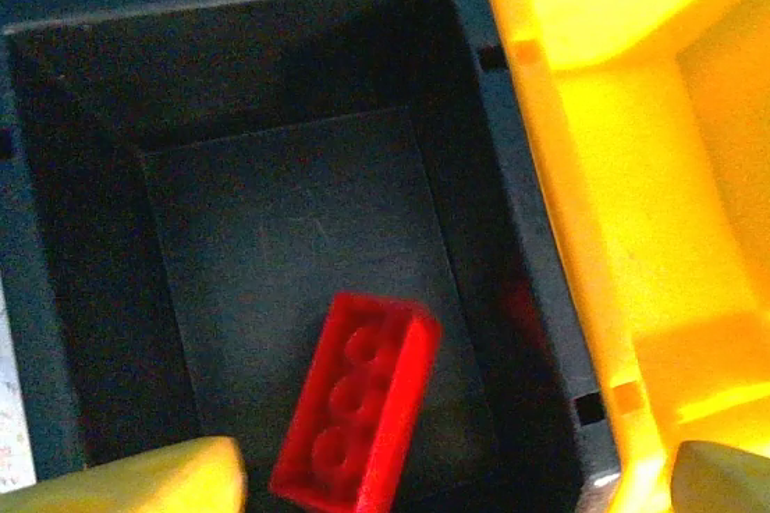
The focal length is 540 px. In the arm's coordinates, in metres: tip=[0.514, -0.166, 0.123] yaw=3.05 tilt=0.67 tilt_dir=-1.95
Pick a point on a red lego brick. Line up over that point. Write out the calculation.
Red lego brick: pixel (339, 466)
Where the gripper would land: (404, 423)
Gap right in the picture ≈ -0.018 m
Gap up in the picture ≈ -0.012 m
Picture right, in the arm's axes = (cos(yaw), sin(yaw)) = (cos(3.05), sin(3.05)) = (-0.996, 0.091)
Picture up, in the arm's axes = (-sin(yaw), cos(yaw)) = (-0.091, -0.996)
Move = gap right × picture right + gap up × picture up = -0.018 × (-0.996, 0.091) + (-0.012) × (-0.091, -0.996) = (0.019, 0.010) m
Target = tip + move = (0.514, -0.166) + (0.019, 0.010) = (0.533, -0.156) m
Distance to move = √(0.019² + 0.010²) = 0.021 m
Lined up already (within 0.02 m)? 0.021 ≥ 0.02, so no
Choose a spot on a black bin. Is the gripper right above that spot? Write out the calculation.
Black bin: pixel (242, 144)
Where the gripper would land: (404, 423)
Gap right in the picture ≈ -0.056 m
Gap up in the picture ≈ 0.094 m
Picture right, in the arm's axes = (cos(yaw), sin(yaw)) = (cos(3.05), sin(3.05)) = (-0.996, 0.091)
Picture up, in the arm's axes = (-sin(yaw), cos(yaw)) = (-0.091, -0.996)
Move = gap right × picture right + gap up × picture up = -0.056 × (-0.996, 0.091) + 0.094 × (-0.091, -0.996) = (0.047, -0.099) m
Target = tip + move = (0.514, -0.166) + (0.047, -0.099) = (0.561, -0.265) m
Distance to move = √(0.047² + (-0.099)²) = 0.110 m
Lined up (within 0.02 m)? 0.110 ≥ 0.02, so no
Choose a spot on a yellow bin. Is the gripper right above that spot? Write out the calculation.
Yellow bin: pixel (703, 75)
Where the gripper would land: (404, 423)
Gap right in the picture ≈ 0.123 m
Gap up in the picture ≈ 0.132 m
Picture right, in the arm's axes = (cos(yaw), sin(yaw)) = (cos(3.05), sin(3.05)) = (-0.996, 0.091)
Picture up, in the arm's axes = (-sin(yaw), cos(yaw)) = (-0.091, -0.996)
Move = gap right × picture right + gap up × picture up = 0.123 × (-0.996, 0.091) + 0.132 × (-0.091, -0.996) = (-0.135, -0.120) m
Target = tip + move = (0.514, -0.166) + (-0.135, -0.120) = (0.379, -0.286) m
Distance to move = √((-0.135)² + (-0.120)²) = 0.181 m
Lined up (within 0.02 m)? 0.181 ≥ 0.02, so no
